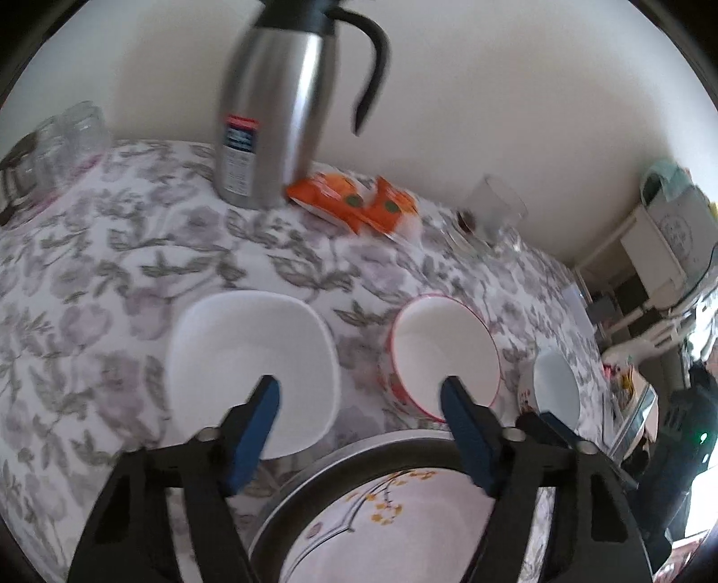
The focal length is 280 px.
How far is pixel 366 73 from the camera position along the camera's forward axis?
0.28 metres

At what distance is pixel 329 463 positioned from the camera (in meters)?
0.14

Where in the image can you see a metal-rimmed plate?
[382,520]

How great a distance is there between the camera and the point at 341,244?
0.31 meters

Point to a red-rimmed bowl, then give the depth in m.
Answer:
(444, 350), 0.276 m

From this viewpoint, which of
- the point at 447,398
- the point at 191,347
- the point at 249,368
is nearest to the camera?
the point at 447,398

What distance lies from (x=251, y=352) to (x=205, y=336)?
0.05 m

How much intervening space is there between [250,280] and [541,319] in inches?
17.24

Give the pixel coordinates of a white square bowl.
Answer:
(251,359)

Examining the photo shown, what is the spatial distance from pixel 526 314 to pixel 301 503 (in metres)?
0.40

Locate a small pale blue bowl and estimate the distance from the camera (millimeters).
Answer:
(557, 388), 287 millimeters

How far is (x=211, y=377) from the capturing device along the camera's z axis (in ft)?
0.65

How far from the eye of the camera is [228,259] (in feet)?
0.84

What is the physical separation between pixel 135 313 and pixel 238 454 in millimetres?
216

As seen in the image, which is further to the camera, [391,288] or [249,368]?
[391,288]

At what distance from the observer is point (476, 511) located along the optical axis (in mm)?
167

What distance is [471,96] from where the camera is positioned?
0.976 feet

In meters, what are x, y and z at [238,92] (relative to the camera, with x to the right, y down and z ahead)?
(-0.114, -0.206, 0.184)

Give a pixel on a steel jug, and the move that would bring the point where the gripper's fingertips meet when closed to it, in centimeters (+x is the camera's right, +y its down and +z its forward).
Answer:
(274, 112), offset (-8.0, -22.2, 7.6)

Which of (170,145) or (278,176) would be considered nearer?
(278,176)

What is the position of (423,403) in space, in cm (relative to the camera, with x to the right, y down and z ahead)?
(6.4, 9.2, 25.1)

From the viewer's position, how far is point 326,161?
41.0 centimetres
